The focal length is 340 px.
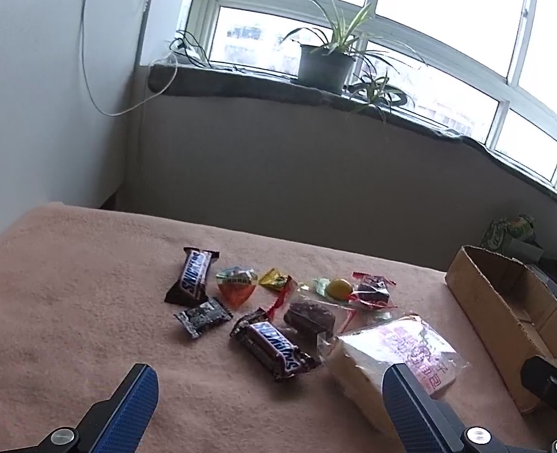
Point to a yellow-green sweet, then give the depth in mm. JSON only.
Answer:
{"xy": [338, 288], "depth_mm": 361}

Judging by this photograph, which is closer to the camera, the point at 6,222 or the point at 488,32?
the point at 6,222

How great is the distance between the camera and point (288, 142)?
81.5 centimetres

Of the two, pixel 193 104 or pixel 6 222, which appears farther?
pixel 193 104

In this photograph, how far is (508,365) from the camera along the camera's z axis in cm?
28.3

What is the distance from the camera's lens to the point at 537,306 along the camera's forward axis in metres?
0.407

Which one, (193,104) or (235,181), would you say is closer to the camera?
(193,104)

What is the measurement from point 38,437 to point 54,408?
26 millimetres

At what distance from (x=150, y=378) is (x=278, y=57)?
1.571m

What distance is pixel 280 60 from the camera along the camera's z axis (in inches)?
56.37

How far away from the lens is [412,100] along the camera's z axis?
152.8cm

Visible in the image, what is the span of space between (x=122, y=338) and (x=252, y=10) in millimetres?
1525

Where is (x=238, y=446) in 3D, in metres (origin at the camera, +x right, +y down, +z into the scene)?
(-0.026, 0.142, 0.184)

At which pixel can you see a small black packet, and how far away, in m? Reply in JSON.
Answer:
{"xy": [204, 317], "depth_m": 0.279}

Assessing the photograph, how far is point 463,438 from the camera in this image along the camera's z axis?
0.211 ft

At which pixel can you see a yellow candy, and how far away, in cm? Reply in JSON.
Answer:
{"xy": [274, 279], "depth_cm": 36.0}

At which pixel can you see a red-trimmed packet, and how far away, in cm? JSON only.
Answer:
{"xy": [372, 291], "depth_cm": 34.3}

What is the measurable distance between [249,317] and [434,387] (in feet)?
0.559

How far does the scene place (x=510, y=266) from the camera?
1.496 ft

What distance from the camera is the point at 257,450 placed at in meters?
0.184

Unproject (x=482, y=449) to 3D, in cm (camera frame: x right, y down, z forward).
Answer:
(5.2, 5.3, 5.8)

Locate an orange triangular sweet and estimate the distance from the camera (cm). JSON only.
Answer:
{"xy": [237, 288], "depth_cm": 32.0}
